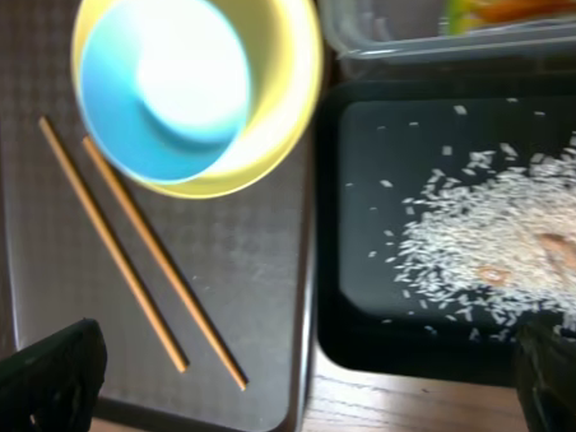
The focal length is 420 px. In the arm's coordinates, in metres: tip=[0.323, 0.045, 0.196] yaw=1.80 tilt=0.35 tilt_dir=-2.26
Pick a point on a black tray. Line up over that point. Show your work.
Black tray: pixel (388, 122)
Spot straight below the gripper: (367, 211)
Gap right in the image ≈ 0.012 m
Gap up in the image ≈ 0.062 m
Image right, in the arm's axes = (cos(yaw), sin(yaw)) = (cos(1.80), sin(1.80)) = (-0.227, 0.974)
Image up, in the arm's axes = (-sin(yaw), cos(yaw)) = (-0.974, -0.227)
Move = gap right × image right + gap up × image up = 0.012 × (-0.227, 0.974) + 0.062 × (-0.974, -0.227) = (-0.063, -0.002) m
Target = tip + move = (0.323, 0.045) + (-0.063, -0.002) = (0.260, 0.043) m
Distance to move = √((-0.063)² + (-0.002)²) = 0.063 m
Lined up already (within 0.02 m)? 0.063 ≥ 0.02, so no
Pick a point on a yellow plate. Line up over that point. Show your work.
Yellow plate: pixel (265, 4)
Spot straight below the gripper: (367, 211)
Gap right in the image ≈ -0.071 m
Gap up in the image ≈ 0.141 m
Image right, in the arm's axes = (cos(yaw), sin(yaw)) = (cos(1.80), sin(1.80)) = (-0.227, 0.974)
Image up, in the arm's axes = (-sin(yaw), cos(yaw)) = (-0.974, -0.227)
Move = gap right × image right + gap up × image up = -0.071 × (-0.227, 0.974) + 0.141 × (-0.974, -0.227) = (-0.121, -0.101) m
Target = tip + move = (0.323, 0.045) + (-0.121, -0.101) = (0.202, -0.056) m
Distance to move = √((-0.121)² + (-0.101)²) = 0.158 m
Lined up already (within 0.02 m)? 0.158 ≥ 0.02, so no
